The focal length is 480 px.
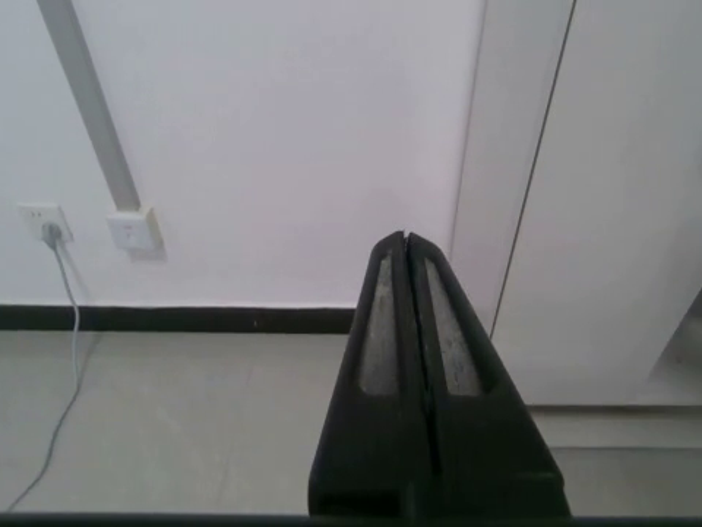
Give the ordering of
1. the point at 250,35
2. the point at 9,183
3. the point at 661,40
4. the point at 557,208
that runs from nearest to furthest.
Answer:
the point at 661,40, the point at 557,208, the point at 250,35, the point at 9,183

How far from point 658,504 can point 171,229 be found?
0.801 m

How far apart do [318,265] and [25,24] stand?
0.474 metres

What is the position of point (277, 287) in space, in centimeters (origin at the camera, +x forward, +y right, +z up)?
(79.1, -12.1, -4.0)

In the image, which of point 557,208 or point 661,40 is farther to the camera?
point 557,208

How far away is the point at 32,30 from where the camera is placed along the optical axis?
571mm

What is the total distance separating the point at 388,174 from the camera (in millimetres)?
664

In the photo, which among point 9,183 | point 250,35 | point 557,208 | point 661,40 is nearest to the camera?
point 661,40

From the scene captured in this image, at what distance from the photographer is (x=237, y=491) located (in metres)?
0.659

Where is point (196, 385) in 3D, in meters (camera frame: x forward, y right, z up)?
(0.776, -0.249, -0.197)

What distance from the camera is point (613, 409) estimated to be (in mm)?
704

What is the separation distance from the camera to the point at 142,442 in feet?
2.337

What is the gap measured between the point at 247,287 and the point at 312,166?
247 mm

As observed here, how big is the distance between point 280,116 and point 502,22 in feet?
0.962

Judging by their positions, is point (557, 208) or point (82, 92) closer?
point (557, 208)

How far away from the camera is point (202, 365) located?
80.5 centimetres

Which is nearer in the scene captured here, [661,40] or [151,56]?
[661,40]

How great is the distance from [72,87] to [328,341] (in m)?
0.520

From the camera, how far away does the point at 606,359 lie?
1.816 ft

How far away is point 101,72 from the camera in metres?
0.599

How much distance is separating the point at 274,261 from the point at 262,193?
0.120 m

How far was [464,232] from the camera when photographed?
63.3cm

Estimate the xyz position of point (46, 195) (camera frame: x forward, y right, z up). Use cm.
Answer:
(70.5, -44.2, 9.8)
